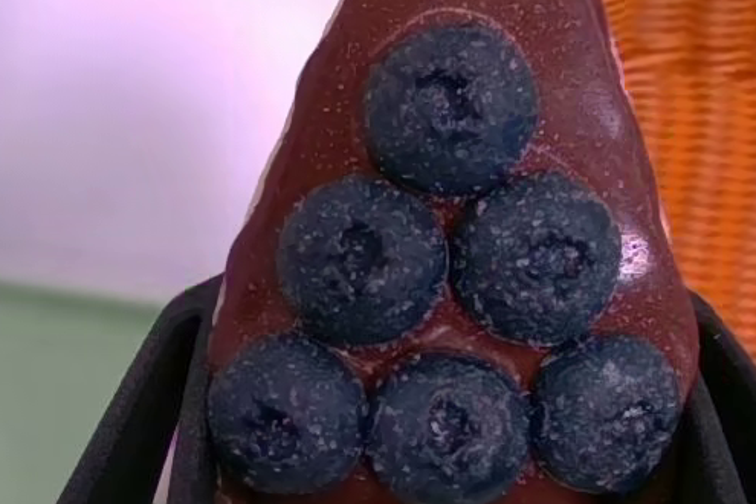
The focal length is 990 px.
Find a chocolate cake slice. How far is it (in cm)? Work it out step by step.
Pixel: (457, 336)
Edges: (252, 209), (659, 209)
Span in the image = 659 − 252 = 407 px
True span ≈ 4.3 cm
Distance from the camera = focal length × true span / span in the image = 990 × 4.3 / 407 = 10.5 cm
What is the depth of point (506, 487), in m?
0.104
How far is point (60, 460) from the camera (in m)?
0.353
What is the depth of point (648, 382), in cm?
10.0
